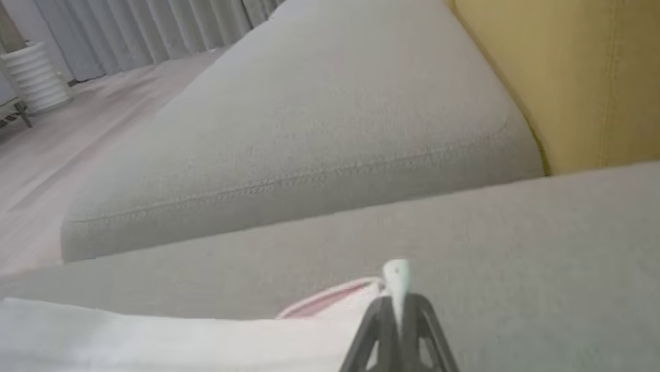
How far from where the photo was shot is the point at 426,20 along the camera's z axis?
905 mm

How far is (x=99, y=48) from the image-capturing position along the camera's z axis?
12.599 ft

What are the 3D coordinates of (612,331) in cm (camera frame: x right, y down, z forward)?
(10.5, 5.3, 15.2)

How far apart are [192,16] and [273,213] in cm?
351.8

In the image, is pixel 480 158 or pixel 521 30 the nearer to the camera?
pixel 480 158

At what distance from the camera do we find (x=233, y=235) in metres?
0.323

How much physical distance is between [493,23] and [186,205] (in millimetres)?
533

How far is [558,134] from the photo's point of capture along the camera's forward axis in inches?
17.76

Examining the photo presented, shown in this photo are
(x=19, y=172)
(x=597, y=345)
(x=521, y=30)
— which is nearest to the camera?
(x=597, y=345)

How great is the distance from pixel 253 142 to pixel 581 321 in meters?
0.433

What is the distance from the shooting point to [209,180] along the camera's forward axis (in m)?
0.520

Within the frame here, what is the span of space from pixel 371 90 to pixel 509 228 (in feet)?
1.218

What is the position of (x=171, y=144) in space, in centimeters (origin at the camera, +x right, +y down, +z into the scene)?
(-18.9, -4.7, 60.6)

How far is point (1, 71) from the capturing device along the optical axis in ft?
9.678

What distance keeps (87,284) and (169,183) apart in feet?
0.750

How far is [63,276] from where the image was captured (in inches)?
13.57

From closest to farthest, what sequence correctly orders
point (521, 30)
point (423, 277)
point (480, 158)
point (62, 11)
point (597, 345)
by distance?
1. point (597, 345)
2. point (423, 277)
3. point (480, 158)
4. point (521, 30)
5. point (62, 11)

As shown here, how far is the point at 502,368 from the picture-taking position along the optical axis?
0.497 feet

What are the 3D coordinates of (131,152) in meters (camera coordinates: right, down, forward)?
(-0.245, -0.038, 0.629)

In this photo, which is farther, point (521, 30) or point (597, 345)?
point (521, 30)

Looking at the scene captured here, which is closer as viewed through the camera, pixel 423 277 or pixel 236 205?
pixel 423 277

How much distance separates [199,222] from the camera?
50.9 cm

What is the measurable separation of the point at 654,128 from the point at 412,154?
0.215m
